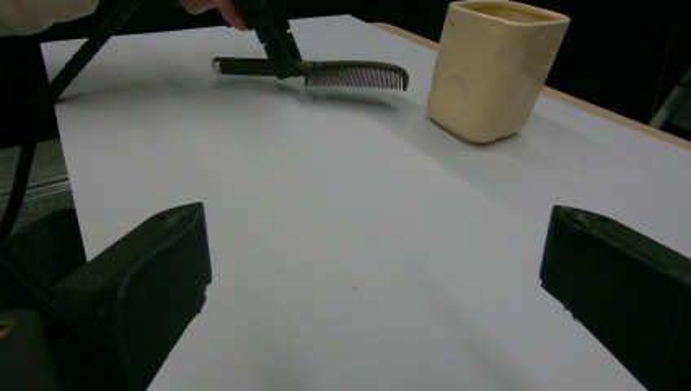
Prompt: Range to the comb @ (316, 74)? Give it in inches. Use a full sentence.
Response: Relative to the camera, the comb @ (316, 74) sits at a depth of 14.7 inches.

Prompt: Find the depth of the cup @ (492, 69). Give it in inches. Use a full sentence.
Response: The cup @ (492, 69) is at a depth of 11.3 inches.

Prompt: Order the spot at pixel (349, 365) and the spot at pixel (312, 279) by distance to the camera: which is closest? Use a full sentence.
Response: Between the spot at pixel (349, 365) and the spot at pixel (312, 279), the one that comes first in depth is the spot at pixel (349, 365).

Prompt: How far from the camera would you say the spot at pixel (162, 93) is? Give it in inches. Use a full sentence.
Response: The z-distance from the camera to the spot at pixel (162, 93) is 15.0 inches.

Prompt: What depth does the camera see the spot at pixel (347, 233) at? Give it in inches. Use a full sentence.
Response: Seen from the camera, the spot at pixel (347, 233) lies at a depth of 9.2 inches.

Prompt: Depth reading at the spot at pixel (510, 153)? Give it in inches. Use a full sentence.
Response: The spot at pixel (510, 153) is at a depth of 12.9 inches.

